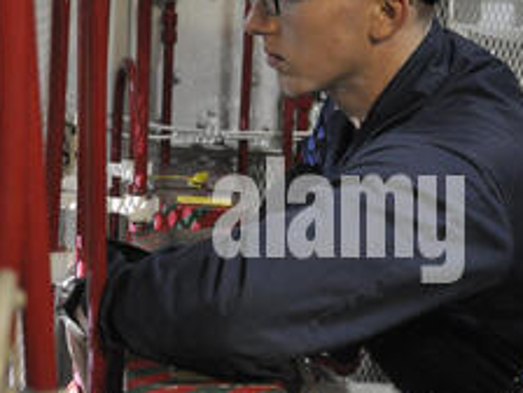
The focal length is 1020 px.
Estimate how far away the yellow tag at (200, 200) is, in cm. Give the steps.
Edges: (176, 200), (232, 203)
Real size ≈ 14.6 cm
Size in the image = √((232 - 176)² + (203 - 200)²) = 56 px
Depth = focal length × real size / size in the image = 1020 × 14.6 / 56 = 265.9 cm
